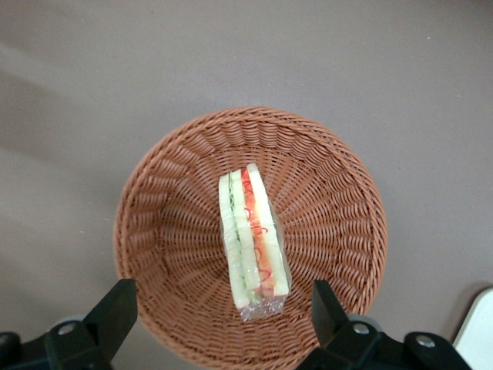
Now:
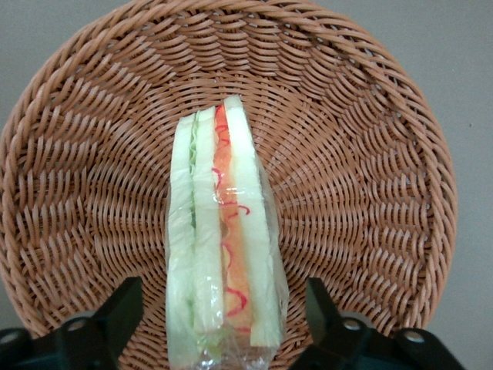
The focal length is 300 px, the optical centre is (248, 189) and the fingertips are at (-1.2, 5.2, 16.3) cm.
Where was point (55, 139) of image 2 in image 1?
[147, 194]
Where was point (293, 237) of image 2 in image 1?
[293, 245]
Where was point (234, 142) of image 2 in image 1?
[255, 192]
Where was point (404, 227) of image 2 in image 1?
[359, 234]
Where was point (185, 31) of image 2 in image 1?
[223, 130]
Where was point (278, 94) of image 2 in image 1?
[277, 158]
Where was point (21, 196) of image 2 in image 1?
[130, 229]
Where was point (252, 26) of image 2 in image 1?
[261, 125]
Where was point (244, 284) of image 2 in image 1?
[268, 267]
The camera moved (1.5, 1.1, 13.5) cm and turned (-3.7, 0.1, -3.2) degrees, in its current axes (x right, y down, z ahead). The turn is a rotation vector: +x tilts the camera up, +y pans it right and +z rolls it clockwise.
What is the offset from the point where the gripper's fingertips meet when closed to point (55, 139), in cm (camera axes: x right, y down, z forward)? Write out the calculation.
In image 1: (147, 194)
Lens distortion: small
With the camera's turn undone = (147, 194) rotated by (3.7, -0.1, 3.2) degrees = (147, 169)
Shift in x = 147 − 55 = 92 px
Pixels from centre = 147 − 248 = -101 px
Depth = (focal length × move right − pixels from centre × move ahead) / shift = (300 × 1.5 − (-101) × 13.5) / 92 = (450 − (-1363.5)) / 92 = 1813.5 / 92 = 19.7 cm
Right of the camera = (x − centre x) × depth / focal length = (55 − 248) × 19.7 / 300 = -12.7 cm
Down from the camera = (y − centre y) × depth / focal length = (139 − 189) × 19.7 / 300 = -3.3 cm
From the fingertips = (right, down, depth) − fingertips = (-12.7, -3.3, 19.7) − (-1.2, 5.2, 16.3) = (-11.5, -8.5, 3.4) cm
Between the fingers? no
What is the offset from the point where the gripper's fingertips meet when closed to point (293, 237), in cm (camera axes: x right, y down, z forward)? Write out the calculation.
In image 1: (293, 245)
Lens distortion: small
With the camera's turn undone = (293, 245) rotated by (3.7, -0.1, 3.2) degrees = (289, 228)
Shift in y = 228 − 237 = -9 px, too small to triangulate
Depth by eye ≈ 23.2 cm
Right of the camera = (x − centre x) × depth / focal length = (293 − 248) × 23.2 / 300 = 3.5 cm
Down from the camera = (y − centre y) × depth / focal length = (237 − 189) × 23.2 / 300 = 3.7 cm
From the fingertips = (right, down, depth) − fingertips = (3.5, 3.7, 23.2) − (-1.2, 5.2, 16.3) = (4.7, -1.5, 6.9) cm
Between the fingers? no
